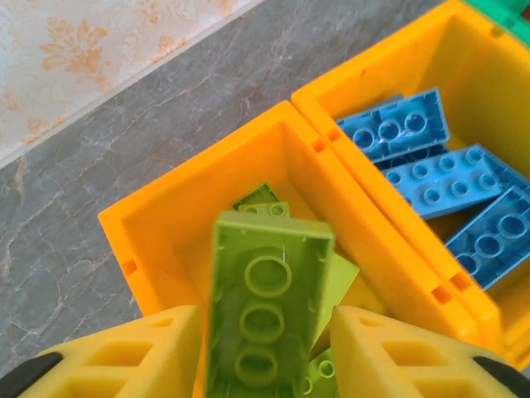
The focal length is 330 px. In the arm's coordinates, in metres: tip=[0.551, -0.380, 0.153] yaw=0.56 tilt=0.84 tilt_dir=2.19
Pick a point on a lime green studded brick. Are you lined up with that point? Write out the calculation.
Lime green studded brick: at (267, 290)
Spot straight below the gripper: (265, 320)
Offset right in the picture ≈ 0.001 m
Offset up in the picture ≈ 0.008 m
Picture right, in the arm's axes = (cos(yaw), sin(yaw)) = (cos(0.56), sin(0.56)) = (0.847, 0.531)
Picture up, in the arm's axes = (-sin(yaw), cos(yaw)) = (-0.531, 0.847)
Move = offset right × picture right + offset up × picture up = 0.001 × (0.847, 0.531) + 0.008 × (-0.531, 0.847) = (-0.003, 0.007) m
Target = tip + move = (0.551, -0.380) + (-0.003, 0.007) = (0.548, -0.373) m
Distance to move = √((-0.003)² + 0.007²) = 0.008 m
Lined up (within 0.02 m)? 0.008 < 0.02, so yes
